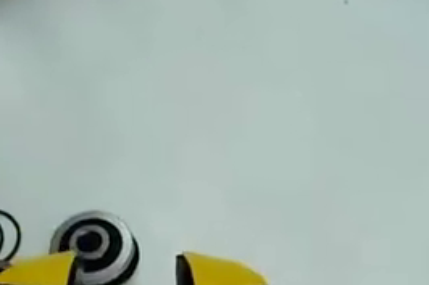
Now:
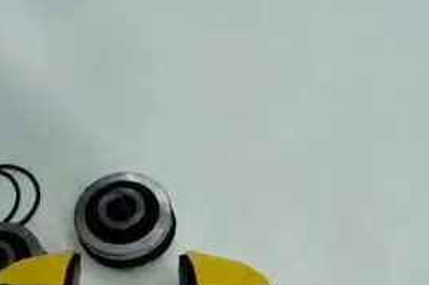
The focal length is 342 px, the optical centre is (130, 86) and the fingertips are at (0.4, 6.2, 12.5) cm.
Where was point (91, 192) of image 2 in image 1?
[64, 228]
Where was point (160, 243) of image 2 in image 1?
[124, 270]
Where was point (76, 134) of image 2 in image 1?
[50, 177]
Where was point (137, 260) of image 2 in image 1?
out of view
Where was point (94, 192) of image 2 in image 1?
[66, 228]
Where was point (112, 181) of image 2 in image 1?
[81, 219]
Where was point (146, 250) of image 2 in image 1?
[113, 276]
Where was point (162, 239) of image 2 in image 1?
[125, 266]
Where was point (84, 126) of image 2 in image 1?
[56, 169]
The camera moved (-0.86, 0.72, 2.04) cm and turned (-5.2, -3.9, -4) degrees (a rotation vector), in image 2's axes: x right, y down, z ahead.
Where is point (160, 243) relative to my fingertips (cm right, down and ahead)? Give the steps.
In image 1: (124, 270)
Lens distortion: too large to triangulate
Estimated depth ≈ 13.2 cm
Right of the camera ≈ 1.3 cm
Down from the camera ≈ 6.6 cm
Offset = (right, down, depth) - fingertips = (1.3, 6.6, 13.2) - (0.4, 6.2, 12.5) = (0.9, 0.4, 0.7) cm
If I closed now, would that point be between the fingertips? maybe
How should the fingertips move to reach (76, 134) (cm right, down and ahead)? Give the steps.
In image 1: (50, 177)
Lens distortion: small
Without the rotation = (50, 177) rotated by (5.2, 3.9, 4) degrees = (71, 139)
Shift in x = 71 - 76 = -5 px, too small to triangulate
Estimated depth ≈ 20.0 cm
Right of the camera = (x - centre x) × depth / focal length = (76 - 130) × 20.0 / 342 = -3.2 cm
Down from the camera = (y - centre y) × depth / focal length = (134 - 86) × 20.0 / 342 = 2.8 cm
Offset = (right, down, depth) - fingertips = (-3.2, 2.8, 20.0) - (0.4, 6.2, 12.5) = (-3.6, -3.4, 7.5) cm
If I closed now, would that point be between the fingertips? no
